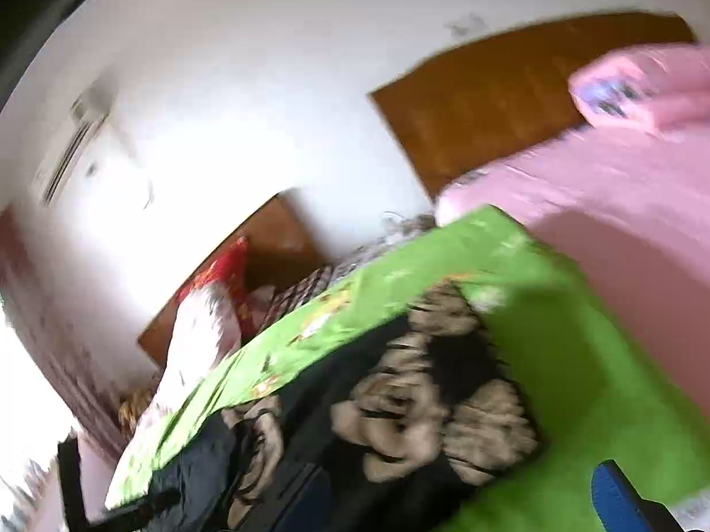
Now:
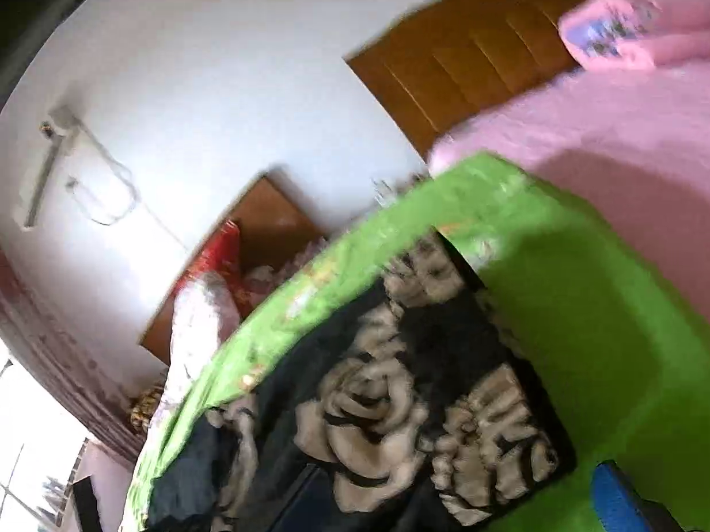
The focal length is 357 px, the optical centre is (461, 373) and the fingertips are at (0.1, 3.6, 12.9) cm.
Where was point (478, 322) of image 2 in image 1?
[480, 350]
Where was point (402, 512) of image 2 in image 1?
[414, 480]
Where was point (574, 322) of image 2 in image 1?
[553, 357]
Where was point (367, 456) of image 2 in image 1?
[392, 441]
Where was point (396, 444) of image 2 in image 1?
[416, 431]
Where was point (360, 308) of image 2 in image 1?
[388, 335]
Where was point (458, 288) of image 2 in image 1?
[472, 326]
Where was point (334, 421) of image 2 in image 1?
[371, 415]
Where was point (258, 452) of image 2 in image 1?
[285, 443]
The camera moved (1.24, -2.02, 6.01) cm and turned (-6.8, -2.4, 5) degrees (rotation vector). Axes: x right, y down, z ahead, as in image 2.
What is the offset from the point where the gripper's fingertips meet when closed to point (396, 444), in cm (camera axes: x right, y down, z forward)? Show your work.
Match in image 1: (416, 431)
Lens distortion: small
Without the rotation = (416, 431) rotated by (6.8, 2.4, -5) degrees = (435, 391)
Disparity in y = 391 − 444 = -53 px
Pixels from centre = 391 − 373 = 18 px
Depth = (focal length × move down − pixels from centre × move ahead) ÷ disparity = (357 × (-2.02) − 18 × 6.01) ÷ (-53) = (-721.14 − 108.18) ÷ (-53) = -829.32 ÷ (-53) = 15.6 cm
Right of the camera = (x − centre x) × depth ÷ focal length = (396 − 461) × 15.6 ÷ 357 = -2.8 cm
Down from the camera = (y − centre y) × depth ÷ focal length = (444 − 373) × 15.6 ÷ 357 = 3.1 cm
From the fingertips = (right, down, depth) − fingertips = (-2.8, 3.1, 15.6) − (0.1, 3.6, 12.9) = (-2.9, -0.5, 2.7) cm
If I closed now, would that point be between the fingertips? no
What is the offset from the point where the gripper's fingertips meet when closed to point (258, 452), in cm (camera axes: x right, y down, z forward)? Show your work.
Match in image 1: (285, 443)
Lens distortion: too large to triangulate
Depth ≈ 23.1 cm
Right of the camera ≈ -15.2 cm
Down from the camera ≈ 6.0 cm
From the fingertips = (right, down, depth) − fingertips = (-15.2, 6.0, 23.1) − (0.1, 3.6, 12.9) = (-15.3, 2.4, 10.2) cm
If I closed now, would that point be between the fingertips? no
